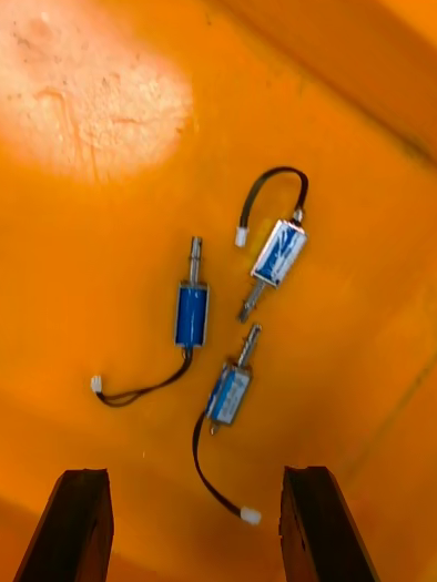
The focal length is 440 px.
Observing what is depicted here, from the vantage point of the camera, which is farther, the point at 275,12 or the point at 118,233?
the point at 118,233

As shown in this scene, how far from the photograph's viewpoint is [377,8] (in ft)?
0.468

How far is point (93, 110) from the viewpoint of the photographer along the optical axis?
7.70 inches

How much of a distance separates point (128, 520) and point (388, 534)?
0.440 feet

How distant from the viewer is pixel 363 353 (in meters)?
0.237

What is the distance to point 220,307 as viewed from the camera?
222mm

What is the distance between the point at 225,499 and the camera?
0.803 ft

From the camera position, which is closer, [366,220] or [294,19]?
[294,19]

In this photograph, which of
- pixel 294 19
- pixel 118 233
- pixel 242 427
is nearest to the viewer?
pixel 294 19

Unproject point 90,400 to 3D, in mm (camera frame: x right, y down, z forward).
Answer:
(-66, 57, 224)

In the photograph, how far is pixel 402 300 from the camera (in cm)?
23.4

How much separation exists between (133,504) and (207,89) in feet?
0.719

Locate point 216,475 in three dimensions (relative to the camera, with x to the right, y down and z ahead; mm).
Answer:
(-1, 101, 241)

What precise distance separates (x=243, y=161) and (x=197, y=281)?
6.2cm

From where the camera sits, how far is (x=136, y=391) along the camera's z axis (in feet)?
0.740

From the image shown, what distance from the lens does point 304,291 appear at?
8.90 inches

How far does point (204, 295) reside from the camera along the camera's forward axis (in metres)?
0.208

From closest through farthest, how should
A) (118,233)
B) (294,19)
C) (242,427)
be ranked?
(294,19), (118,233), (242,427)

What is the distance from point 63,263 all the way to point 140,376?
6.9 cm

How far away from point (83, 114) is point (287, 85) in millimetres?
97

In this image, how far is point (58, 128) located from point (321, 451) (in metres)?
0.216

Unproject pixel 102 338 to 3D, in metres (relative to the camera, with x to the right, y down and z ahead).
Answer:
(-0.058, 0.024, 0.218)

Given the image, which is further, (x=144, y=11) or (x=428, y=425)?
(x=428, y=425)
